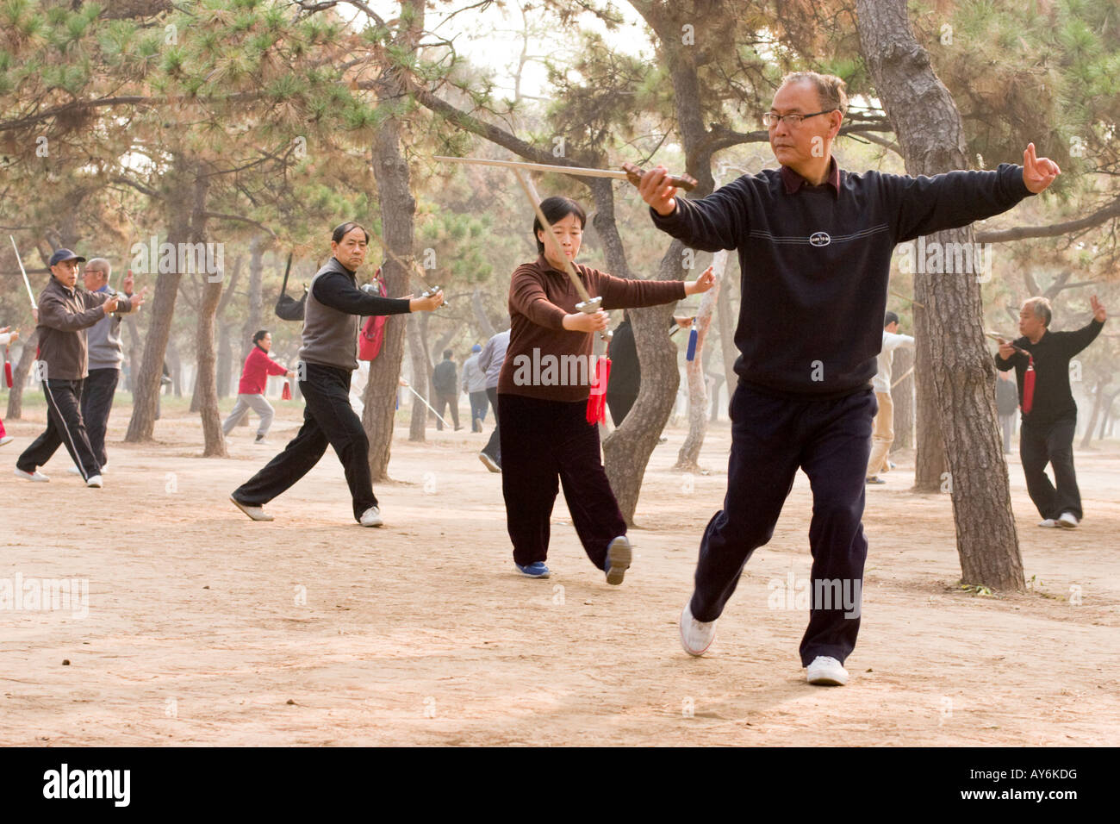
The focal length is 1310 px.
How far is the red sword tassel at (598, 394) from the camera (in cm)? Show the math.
Opposite edges: (601, 355), (594, 425)
Actual size ≈ 36.4 cm
Size in pixels = sqrt((601 - 594)^2 + (425 - 355)^2) = 70 px
Distance = focal length * actual size / size in pixels = 1310 * 36.4 / 70 = 681.2 cm
